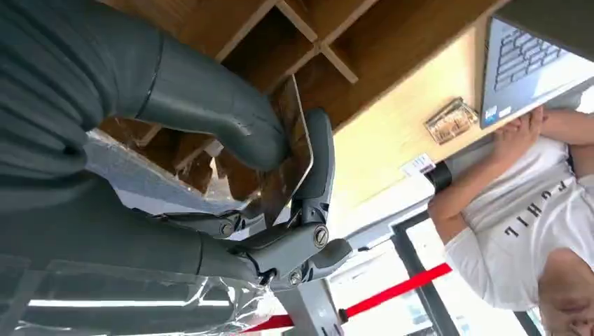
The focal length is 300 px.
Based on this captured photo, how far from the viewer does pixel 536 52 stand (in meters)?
0.358

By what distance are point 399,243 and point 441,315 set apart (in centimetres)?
81.1

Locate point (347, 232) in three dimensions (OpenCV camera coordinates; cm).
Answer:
(53.3, 67.0, 326.0)

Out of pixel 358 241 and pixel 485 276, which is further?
pixel 358 241

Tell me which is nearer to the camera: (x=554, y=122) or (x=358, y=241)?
(x=554, y=122)

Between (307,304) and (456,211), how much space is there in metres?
0.641

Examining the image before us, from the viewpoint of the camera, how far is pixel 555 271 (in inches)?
29.55

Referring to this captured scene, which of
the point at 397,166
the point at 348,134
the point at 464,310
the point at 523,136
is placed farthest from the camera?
the point at 464,310

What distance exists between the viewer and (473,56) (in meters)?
0.343

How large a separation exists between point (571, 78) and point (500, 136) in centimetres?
33.4

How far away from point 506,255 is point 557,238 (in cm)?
12.3

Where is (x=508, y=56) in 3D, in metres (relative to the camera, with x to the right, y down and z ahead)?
(0.244, -0.132, 0.347)

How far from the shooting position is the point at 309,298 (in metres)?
1.196

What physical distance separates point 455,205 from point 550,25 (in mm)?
726

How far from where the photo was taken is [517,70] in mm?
377

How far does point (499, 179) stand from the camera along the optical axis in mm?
842

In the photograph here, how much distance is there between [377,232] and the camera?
3286 millimetres

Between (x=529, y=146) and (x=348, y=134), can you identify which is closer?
(x=348, y=134)

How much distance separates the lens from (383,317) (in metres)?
3.385

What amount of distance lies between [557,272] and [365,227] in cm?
260.5

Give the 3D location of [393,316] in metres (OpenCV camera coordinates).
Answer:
(1.053, 1.602, 3.309)

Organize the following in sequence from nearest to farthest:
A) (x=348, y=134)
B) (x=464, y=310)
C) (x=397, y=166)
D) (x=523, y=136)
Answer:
(x=348, y=134) < (x=397, y=166) < (x=523, y=136) < (x=464, y=310)

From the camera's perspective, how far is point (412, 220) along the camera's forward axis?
3.376 meters
